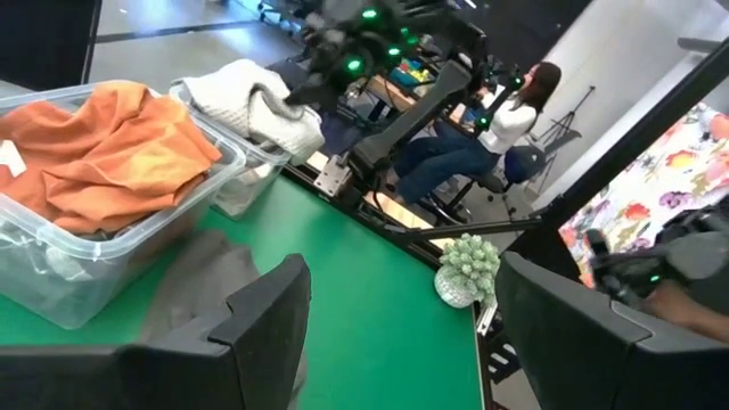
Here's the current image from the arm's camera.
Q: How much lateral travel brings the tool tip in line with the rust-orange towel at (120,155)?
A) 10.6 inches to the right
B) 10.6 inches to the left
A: B)
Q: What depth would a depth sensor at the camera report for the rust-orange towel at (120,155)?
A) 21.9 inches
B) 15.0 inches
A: B)
